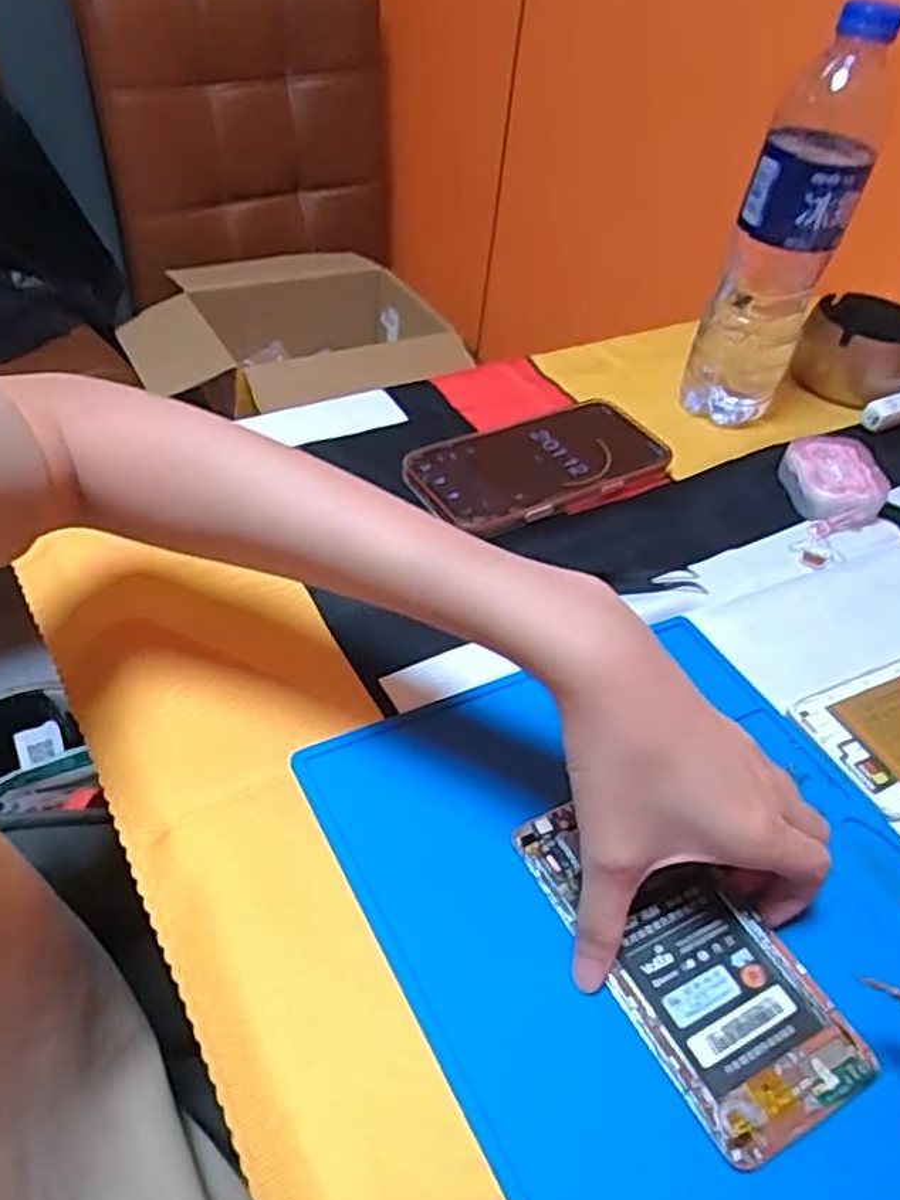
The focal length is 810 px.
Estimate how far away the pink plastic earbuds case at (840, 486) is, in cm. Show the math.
Opposite edges: (780, 483), (889, 483)
True size across the line of sight ≈ 7.0 cm
Size in the image = 889 − 780 = 109 px
Depth = focal length × true size ÷ size in the image = 810 × 7.0 ÷ 109 = 52.0 cm
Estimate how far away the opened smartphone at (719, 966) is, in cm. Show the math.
Opposite edges: (566, 803), (802, 1135)
True size across the line of sight ≈ 15.8 cm
Size in the image = √((802 − 566)² + (1135 − 803)²) = 407 px
Depth = focal length × true size ÷ size in the image = 810 × 15.8 ÷ 407 = 31.4 cm
